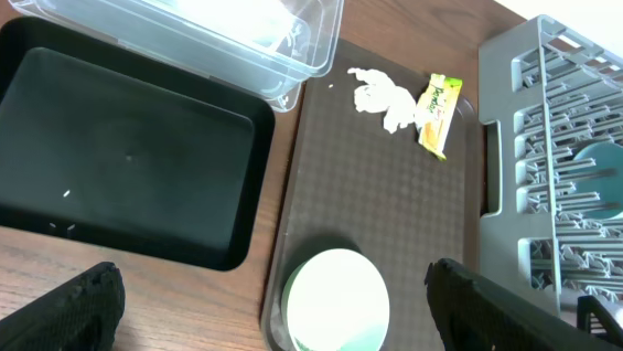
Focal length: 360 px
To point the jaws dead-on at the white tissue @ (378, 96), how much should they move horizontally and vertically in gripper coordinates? 14.6cm right; 7.7cm down.
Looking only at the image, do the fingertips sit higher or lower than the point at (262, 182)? Lower.
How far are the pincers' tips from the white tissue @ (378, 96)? Approx. 44.1cm.
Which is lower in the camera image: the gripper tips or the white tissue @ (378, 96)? The gripper tips.
